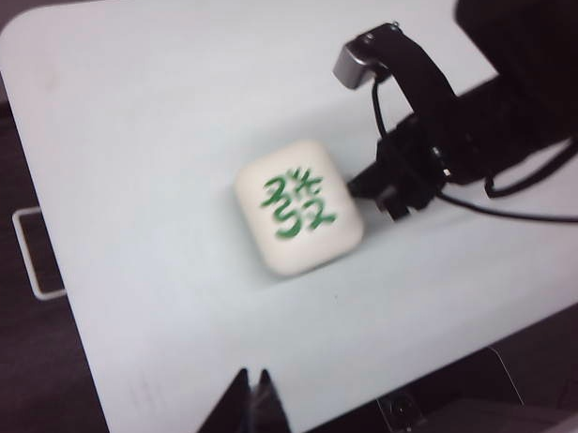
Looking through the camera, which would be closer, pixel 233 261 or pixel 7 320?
pixel 233 261

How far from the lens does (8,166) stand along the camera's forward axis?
1.055 meters

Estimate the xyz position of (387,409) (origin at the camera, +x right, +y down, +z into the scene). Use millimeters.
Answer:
(215, 418, 928)

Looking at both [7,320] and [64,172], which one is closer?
[64,172]

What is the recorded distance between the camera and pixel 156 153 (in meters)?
0.400

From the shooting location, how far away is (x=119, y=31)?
0.427 meters

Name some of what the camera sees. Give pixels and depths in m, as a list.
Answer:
- foam mahjong [296,207]: 0.334 m
- table [154,100]: 0.413 m
- white-rimmed dark rectangle [37,251]: 0.396 m

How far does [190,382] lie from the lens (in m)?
0.354

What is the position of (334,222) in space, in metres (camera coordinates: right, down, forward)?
(0.036, 0.005, 0.337)

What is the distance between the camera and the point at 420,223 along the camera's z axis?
40.7cm

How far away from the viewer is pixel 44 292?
0.394m

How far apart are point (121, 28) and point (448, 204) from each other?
1.209 ft

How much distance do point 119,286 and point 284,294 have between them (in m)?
0.142

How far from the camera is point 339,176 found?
355mm

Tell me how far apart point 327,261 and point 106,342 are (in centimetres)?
20.0

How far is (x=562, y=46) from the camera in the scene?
19.6cm

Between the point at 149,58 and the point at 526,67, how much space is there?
34.2 centimetres

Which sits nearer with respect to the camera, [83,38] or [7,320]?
[83,38]
